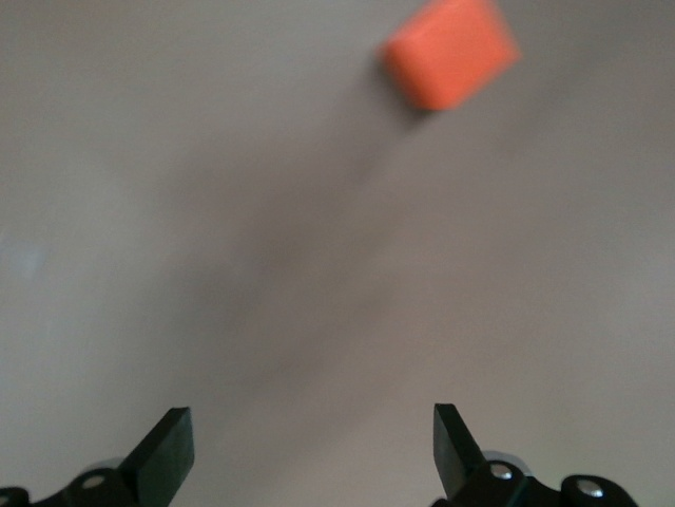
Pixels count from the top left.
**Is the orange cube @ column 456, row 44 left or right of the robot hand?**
right

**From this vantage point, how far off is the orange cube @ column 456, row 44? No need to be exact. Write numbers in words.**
two hundred twenty-eight millimetres

